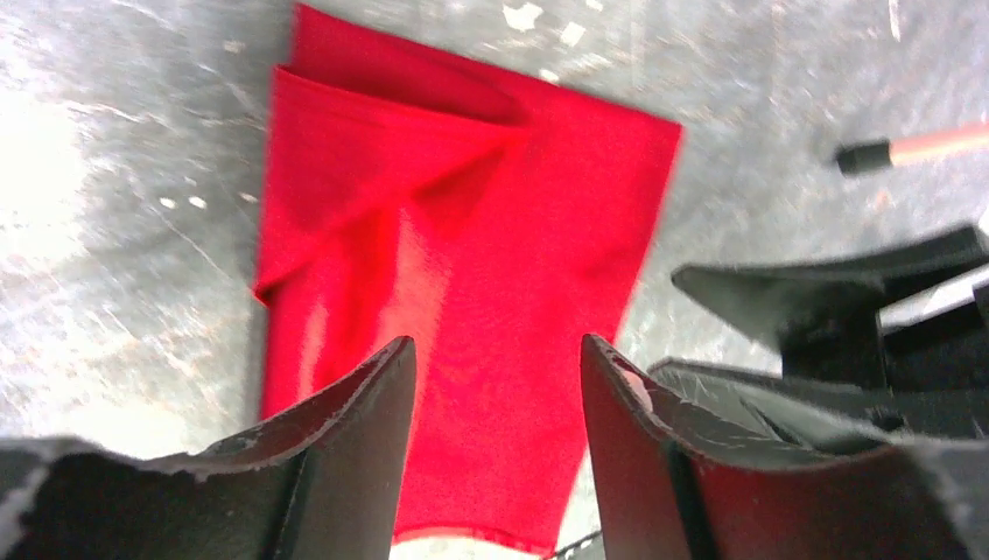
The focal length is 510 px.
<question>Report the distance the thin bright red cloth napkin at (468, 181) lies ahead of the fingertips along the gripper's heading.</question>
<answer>Approximately 6.3 cm.</answer>
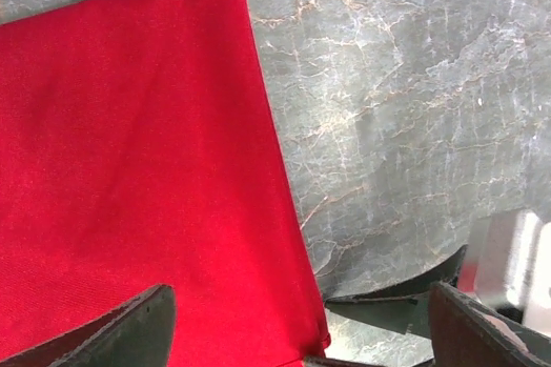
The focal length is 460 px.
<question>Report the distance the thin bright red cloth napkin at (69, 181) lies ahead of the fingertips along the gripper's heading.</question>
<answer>Approximately 7.6 cm.</answer>
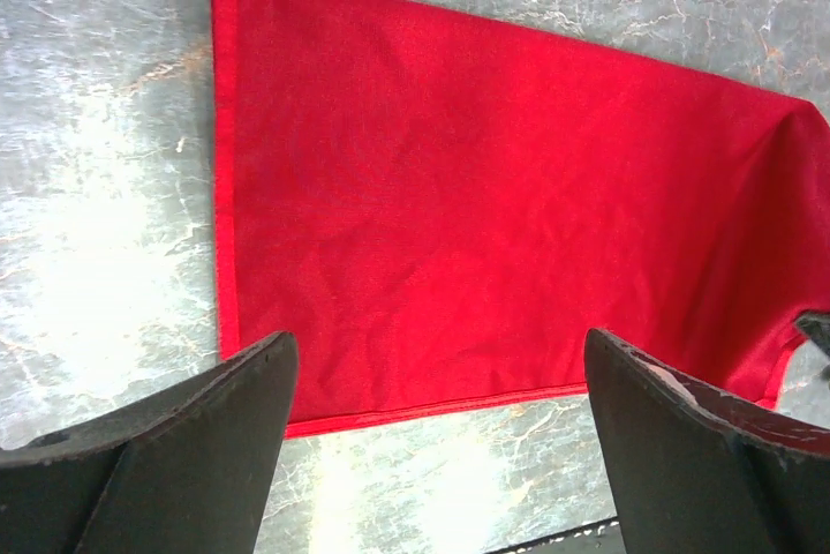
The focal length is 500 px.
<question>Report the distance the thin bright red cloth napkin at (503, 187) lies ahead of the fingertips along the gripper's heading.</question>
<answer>Approximately 14.0 cm.</answer>
